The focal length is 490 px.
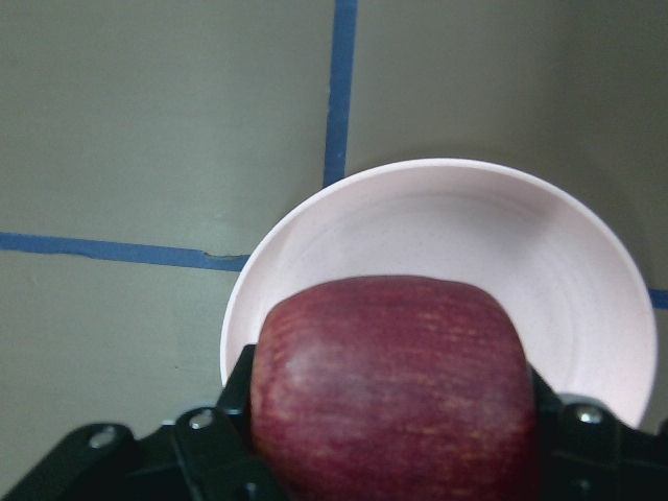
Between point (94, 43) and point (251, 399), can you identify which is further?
point (94, 43)

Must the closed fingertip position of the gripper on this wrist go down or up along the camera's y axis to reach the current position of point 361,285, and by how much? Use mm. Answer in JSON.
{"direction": "up", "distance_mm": 29}

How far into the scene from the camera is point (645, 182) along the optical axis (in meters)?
0.220

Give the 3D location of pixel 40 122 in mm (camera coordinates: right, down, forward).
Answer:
(-147, -61, 236)

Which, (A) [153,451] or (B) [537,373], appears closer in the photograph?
(A) [153,451]

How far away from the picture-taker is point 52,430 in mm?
286

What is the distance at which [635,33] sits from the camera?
0.204 metres

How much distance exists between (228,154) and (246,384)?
0.454ft

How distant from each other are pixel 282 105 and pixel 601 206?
0.154 meters

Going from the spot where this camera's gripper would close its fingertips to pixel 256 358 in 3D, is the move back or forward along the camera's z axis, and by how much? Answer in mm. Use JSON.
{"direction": "back", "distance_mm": 33}

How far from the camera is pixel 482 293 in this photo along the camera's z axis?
13.4 centimetres

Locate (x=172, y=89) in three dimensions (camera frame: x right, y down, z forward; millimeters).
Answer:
(-79, -74, 226)

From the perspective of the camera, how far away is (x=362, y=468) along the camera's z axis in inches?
4.03

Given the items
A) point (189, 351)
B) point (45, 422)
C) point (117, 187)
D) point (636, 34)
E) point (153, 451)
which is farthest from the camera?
point (45, 422)

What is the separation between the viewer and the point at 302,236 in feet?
0.726

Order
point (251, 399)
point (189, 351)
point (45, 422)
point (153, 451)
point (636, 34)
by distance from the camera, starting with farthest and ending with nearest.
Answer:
point (45, 422)
point (189, 351)
point (636, 34)
point (251, 399)
point (153, 451)

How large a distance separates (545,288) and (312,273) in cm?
11.1

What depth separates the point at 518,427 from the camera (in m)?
0.105

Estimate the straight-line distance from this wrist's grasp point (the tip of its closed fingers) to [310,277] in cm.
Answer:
8.6

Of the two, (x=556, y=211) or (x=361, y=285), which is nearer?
(x=361, y=285)

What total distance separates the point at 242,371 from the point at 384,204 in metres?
0.112

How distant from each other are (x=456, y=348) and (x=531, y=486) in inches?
1.57

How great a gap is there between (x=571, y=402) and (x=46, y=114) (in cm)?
25.2

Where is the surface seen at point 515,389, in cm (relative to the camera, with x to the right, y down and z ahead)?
(4.0, 3.3, 11.3)

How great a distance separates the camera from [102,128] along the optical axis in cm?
23.4

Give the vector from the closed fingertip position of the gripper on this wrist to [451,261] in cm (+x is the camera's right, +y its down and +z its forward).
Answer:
(4.0, -3.3, 7.2)

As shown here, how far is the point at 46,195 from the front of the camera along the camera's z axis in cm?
24.6
